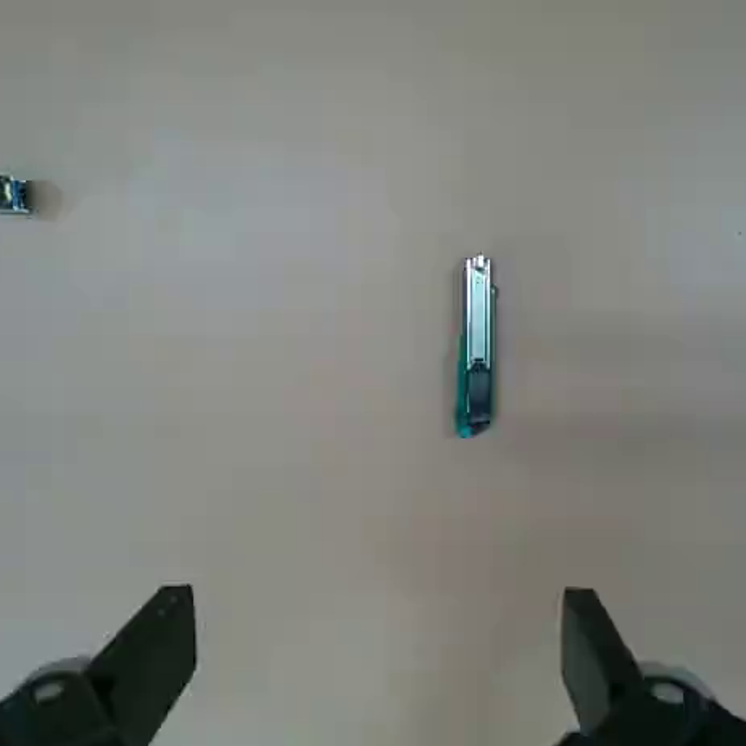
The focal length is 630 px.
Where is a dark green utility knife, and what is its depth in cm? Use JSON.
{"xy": [474, 387], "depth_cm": 59.1}
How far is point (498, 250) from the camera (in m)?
0.582
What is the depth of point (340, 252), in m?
0.586
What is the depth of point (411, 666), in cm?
66.0
